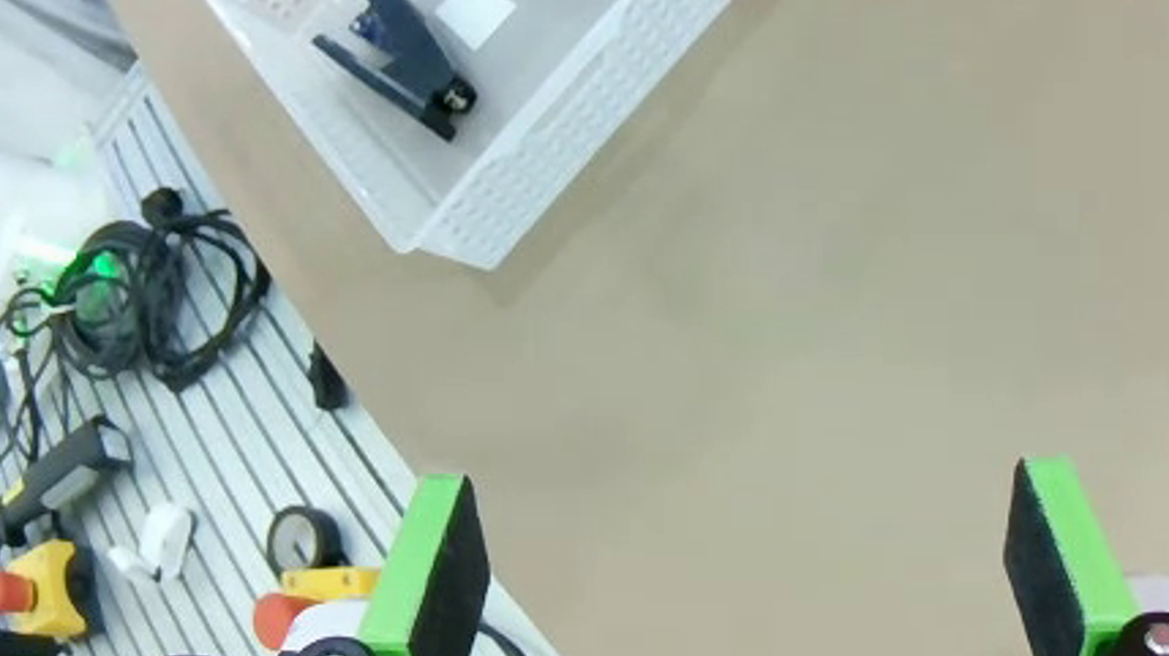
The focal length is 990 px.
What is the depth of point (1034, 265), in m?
0.408
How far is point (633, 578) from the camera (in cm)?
42.1
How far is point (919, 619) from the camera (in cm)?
37.4
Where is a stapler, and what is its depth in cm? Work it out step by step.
Pixel: (418, 80)
Edges: (379, 94), (428, 32)
Size in pixels = √((428 − 379)² + (94 − 32)²) = 79 px
Actual size ≈ 4.5 cm
Distance from the camera = focal length × actual size / size in pixels = 990 × 4.5 / 79 = 56.4 cm
